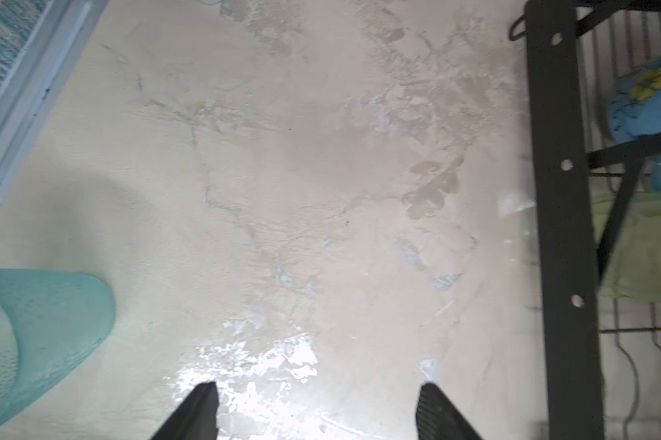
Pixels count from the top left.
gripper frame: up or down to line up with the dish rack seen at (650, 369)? Down
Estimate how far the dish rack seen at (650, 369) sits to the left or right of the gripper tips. Right by 11.9 inches
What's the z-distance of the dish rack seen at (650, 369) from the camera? Approximately 11.8 inches
